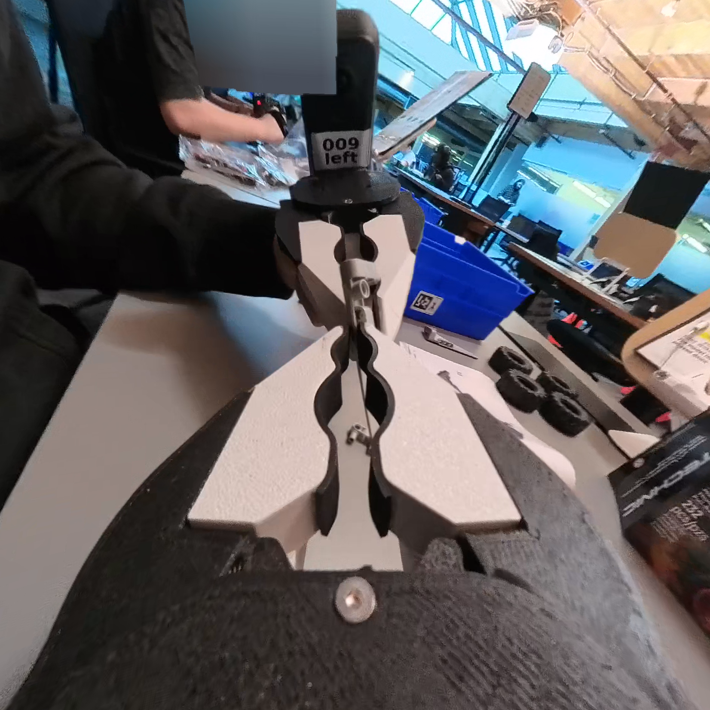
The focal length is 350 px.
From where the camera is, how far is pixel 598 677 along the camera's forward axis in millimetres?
43

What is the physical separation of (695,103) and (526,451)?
24.439 ft

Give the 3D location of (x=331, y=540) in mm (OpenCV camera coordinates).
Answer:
(-13, 98, 183)

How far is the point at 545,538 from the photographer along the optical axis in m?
0.061

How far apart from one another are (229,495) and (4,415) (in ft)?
0.654

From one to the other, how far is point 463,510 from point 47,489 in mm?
174

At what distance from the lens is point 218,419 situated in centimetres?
8.6

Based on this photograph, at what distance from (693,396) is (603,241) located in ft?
6.209

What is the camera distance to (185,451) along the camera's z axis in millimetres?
77

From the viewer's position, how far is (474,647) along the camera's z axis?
0.045 meters

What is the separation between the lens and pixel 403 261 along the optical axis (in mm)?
185

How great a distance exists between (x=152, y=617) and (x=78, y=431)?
165mm

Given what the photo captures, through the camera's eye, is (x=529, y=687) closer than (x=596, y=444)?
Yes

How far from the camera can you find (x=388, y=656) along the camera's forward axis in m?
0.044

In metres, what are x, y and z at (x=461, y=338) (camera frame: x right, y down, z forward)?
(0.161, -0.026, 0.529)

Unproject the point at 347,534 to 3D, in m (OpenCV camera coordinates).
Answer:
(-0.004, 0.098, 0.190)

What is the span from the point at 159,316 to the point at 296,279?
110 millimetres

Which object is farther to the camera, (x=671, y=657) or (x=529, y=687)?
(x=671, y=657)

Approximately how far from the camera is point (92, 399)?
7.39 inches

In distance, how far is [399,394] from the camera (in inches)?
3.71

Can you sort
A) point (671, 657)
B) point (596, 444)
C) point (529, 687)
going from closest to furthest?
point (529, 687) → point (671, 657) → point (596, 444)

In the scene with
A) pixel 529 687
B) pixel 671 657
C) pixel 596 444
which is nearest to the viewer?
pixel 529 687
